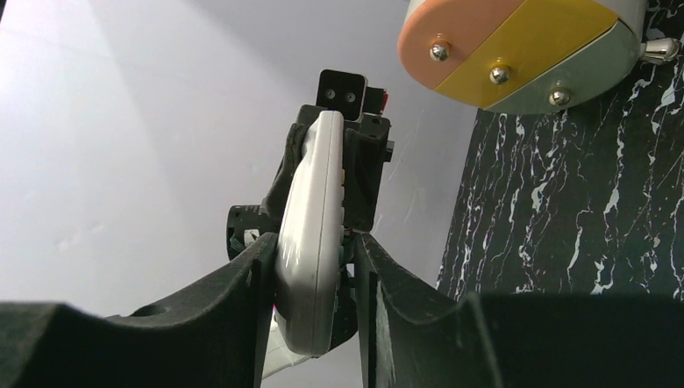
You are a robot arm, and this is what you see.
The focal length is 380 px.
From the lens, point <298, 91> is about 76.7 cm away.
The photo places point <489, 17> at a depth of 36.5 cm.
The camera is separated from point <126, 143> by 72.3 cm.
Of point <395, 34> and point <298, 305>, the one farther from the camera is point <395, 34>.
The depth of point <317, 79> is 77.2 cm.
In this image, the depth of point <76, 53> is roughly 71.6 cm.
